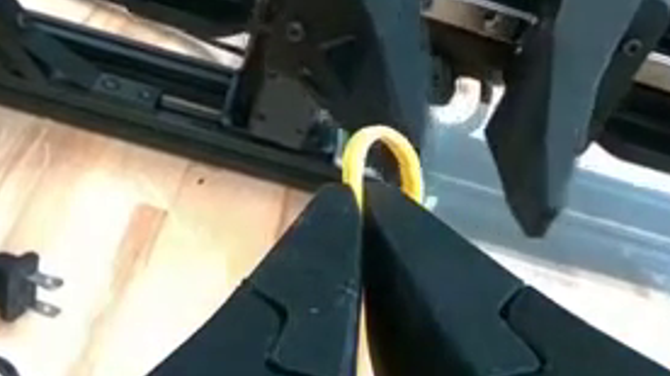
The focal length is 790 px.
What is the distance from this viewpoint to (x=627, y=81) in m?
0.202

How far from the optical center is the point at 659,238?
460mm

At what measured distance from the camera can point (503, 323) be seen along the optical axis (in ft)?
0.231

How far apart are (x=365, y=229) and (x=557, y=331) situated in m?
0.030

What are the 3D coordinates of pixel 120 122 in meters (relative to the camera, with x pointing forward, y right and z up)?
(0.419, -0.116, 0.035)

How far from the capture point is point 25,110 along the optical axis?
41.6 cm

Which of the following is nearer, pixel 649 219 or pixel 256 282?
pixel 256 282

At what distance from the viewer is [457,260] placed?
0.083 meters

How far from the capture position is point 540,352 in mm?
66

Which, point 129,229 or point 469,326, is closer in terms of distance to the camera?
point 469,326

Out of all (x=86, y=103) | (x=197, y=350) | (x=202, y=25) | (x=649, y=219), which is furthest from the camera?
(x=649, y=219)

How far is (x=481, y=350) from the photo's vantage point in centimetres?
6.7

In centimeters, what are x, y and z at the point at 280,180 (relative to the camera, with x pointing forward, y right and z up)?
(43.1, -3.0, 0.5)

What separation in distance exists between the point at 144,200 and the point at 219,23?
0.189m

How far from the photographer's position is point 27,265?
0.314m

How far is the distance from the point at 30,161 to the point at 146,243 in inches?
3.09

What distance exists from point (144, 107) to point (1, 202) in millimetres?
91
